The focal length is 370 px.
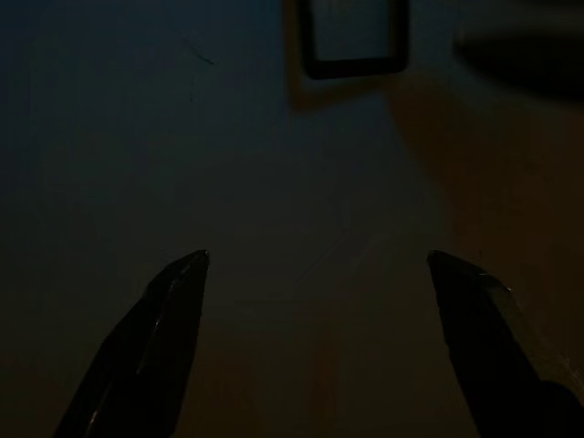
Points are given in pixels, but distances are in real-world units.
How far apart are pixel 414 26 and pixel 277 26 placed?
0.072m

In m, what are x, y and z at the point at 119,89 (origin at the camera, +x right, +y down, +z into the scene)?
(-0.085, -0.062, 0.179)

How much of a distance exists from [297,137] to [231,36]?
60mm

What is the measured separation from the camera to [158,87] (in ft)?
0.598

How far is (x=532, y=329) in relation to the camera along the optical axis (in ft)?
0.232

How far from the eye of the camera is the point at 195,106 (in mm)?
189

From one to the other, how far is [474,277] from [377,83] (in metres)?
0.145

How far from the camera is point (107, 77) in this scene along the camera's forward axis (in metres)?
0.176

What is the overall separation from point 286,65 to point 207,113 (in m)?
0.047

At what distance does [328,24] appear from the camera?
0.186m

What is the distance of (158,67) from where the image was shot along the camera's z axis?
0.589 ft

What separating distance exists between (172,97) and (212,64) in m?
0.026

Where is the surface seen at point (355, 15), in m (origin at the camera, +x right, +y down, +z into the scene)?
(0.030, -0.102, 0.187)

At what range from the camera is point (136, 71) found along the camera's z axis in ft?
0.584

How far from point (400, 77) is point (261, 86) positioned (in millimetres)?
76

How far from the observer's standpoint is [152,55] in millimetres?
177

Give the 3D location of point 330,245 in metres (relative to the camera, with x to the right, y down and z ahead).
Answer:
(0.022, 0.017, 0.228)

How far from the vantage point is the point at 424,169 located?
22.2 centimetres
